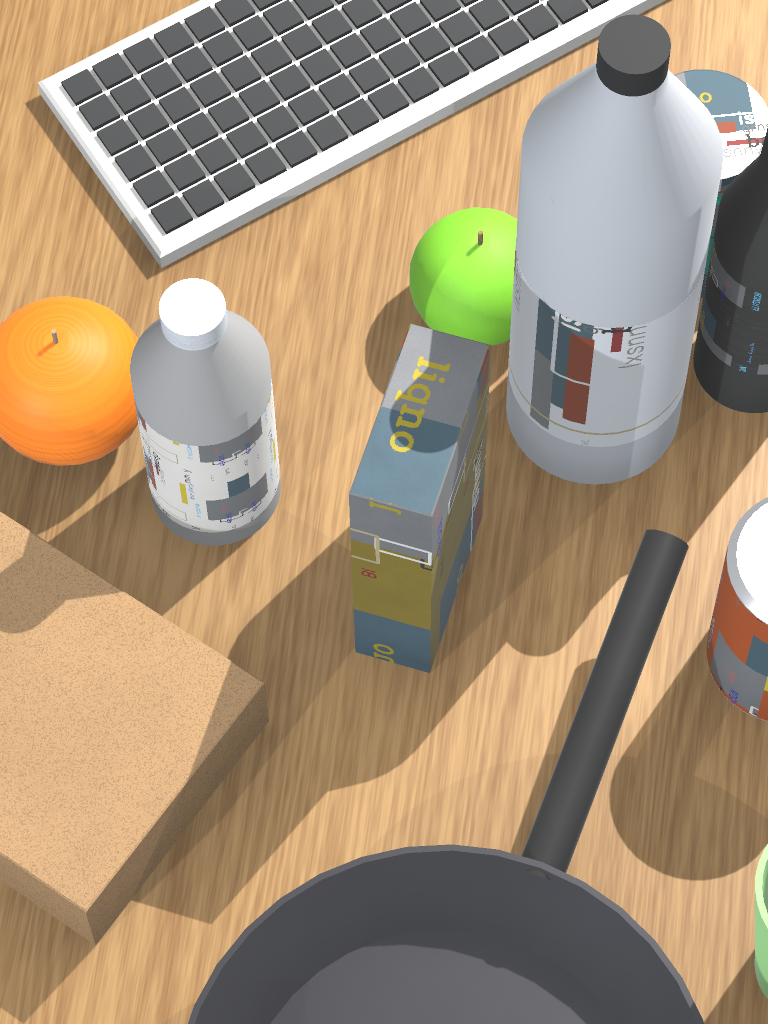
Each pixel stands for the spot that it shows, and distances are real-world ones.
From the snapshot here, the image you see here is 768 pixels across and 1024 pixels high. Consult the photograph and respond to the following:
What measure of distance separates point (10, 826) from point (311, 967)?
15.2 cm

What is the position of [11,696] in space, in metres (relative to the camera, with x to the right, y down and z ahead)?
(-0.174, 0.086, 1.362)

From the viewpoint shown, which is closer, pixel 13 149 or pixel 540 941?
pixel 540 941

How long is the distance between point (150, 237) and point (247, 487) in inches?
7.02

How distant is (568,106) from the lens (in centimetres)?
124.4

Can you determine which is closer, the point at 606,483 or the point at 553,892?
the point at 553,892

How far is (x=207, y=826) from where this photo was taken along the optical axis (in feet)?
4.540

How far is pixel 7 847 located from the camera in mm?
1329

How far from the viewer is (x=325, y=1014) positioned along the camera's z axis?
1.338m

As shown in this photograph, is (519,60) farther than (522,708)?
Yes

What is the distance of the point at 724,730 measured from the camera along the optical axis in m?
1.404

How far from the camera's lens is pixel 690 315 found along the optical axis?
135.6 cm

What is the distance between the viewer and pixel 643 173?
4.065 ft

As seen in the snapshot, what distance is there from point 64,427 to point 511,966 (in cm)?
33.6

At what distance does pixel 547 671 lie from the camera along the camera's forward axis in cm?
141.8

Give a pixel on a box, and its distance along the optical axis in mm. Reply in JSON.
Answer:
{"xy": [419, 496], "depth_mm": 1270}

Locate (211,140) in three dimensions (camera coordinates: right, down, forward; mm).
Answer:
(-91, -196, 1542)

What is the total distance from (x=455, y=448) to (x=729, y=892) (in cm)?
25.8
